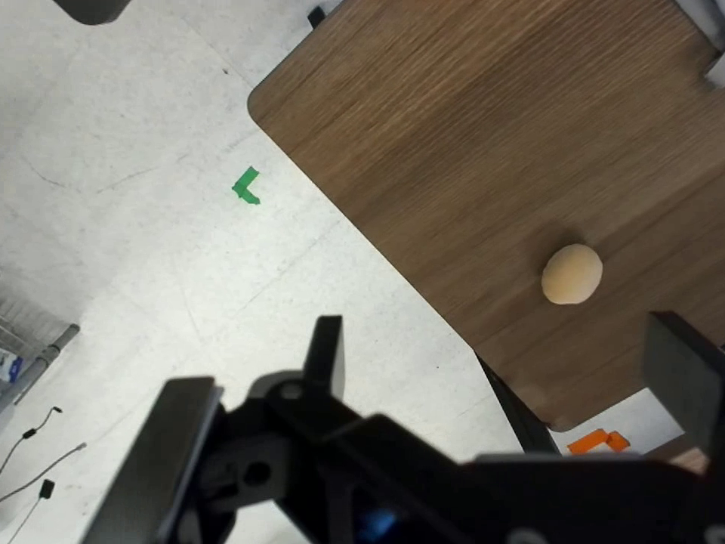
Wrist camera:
**Please tell me the depth of the wood-look table near 507,174 as seen from the camera.**
44.5 cm

**Please tell me the depth of the point at 202,493 as seen from the camera.**
9.7 cm

**Please tell me the depth of the point at 254,290 as seen from the camera.**
136.3 cm

**Please tell me the depth of the point at 524,442 as seen from the camera.**
59.6 cm

**Please tell me the depth of the point at 180,80 as seen from the camera.**
112.9 cm

**Please tell me the depth of the point at 143,250 as seen from the camera.**
132.8 cm

